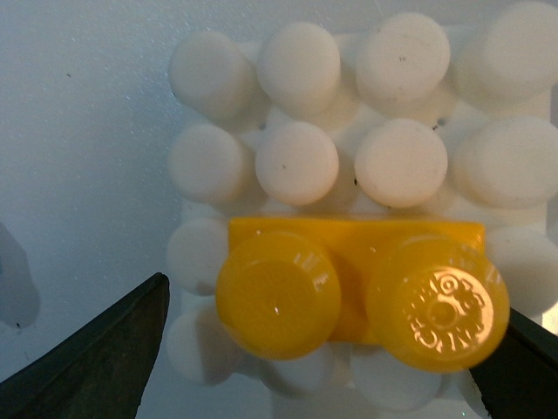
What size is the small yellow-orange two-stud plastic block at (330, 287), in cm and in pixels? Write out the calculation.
Real span ≈ 5.8 cm
Opposite edges: (218, 280), (508, 300)
Apparent span = √((508 − 218)² + (300 − 280)²) = 291 px
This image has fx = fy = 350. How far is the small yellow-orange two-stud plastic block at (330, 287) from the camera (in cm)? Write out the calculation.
Distance from the camera = focal length × real span ÷ apparent span = 350 × 5.8 ÷ 291 = 7.0 cm
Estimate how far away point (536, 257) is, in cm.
9.3
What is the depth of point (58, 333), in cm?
16.0
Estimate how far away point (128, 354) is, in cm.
7.7
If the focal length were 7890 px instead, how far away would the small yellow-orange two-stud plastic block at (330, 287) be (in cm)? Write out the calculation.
Distance from the camera = focal length × real span ÷ apparent span = 7890 × 5.8 ÷ 291 = 157.3 cm
